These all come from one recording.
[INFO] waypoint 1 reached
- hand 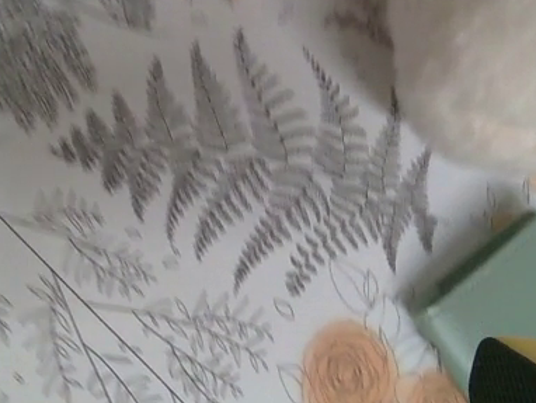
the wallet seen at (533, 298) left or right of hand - right
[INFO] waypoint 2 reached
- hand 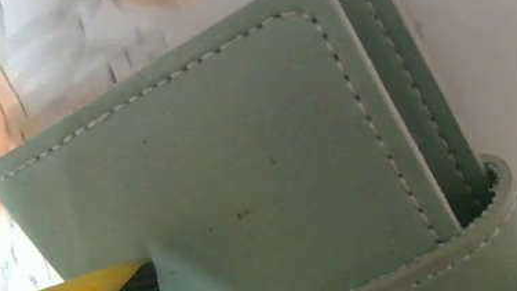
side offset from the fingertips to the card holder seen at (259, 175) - 1.2 centimetres to the left
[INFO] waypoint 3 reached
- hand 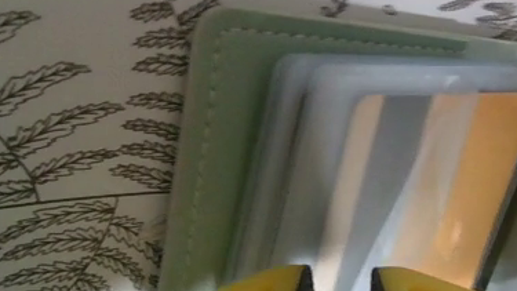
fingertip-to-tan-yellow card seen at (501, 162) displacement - 3.7 centimetres to the right; 0.3 centimetres up; 3.6 centimetres forward
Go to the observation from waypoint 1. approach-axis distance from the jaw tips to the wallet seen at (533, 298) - 9.6 centimetres
